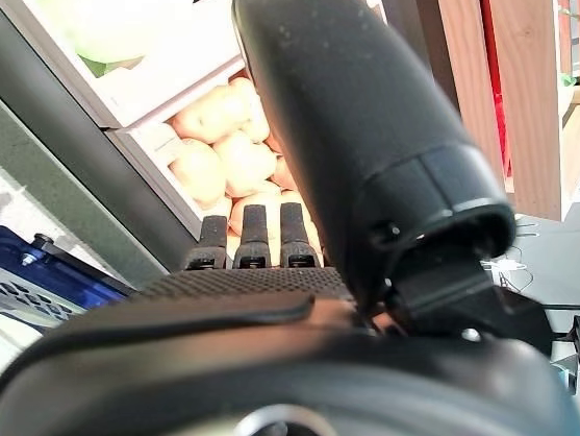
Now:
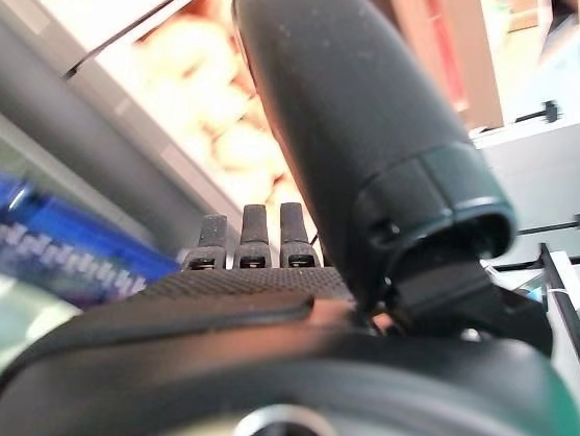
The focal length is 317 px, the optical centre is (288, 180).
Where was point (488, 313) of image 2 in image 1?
on the gripper
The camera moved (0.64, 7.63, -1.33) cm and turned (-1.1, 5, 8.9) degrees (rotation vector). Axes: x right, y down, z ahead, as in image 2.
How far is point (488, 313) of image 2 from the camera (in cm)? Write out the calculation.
Match in image 1: it moves with the camera, so can't triangulate
Estimated depth ≈ 5.3 cm
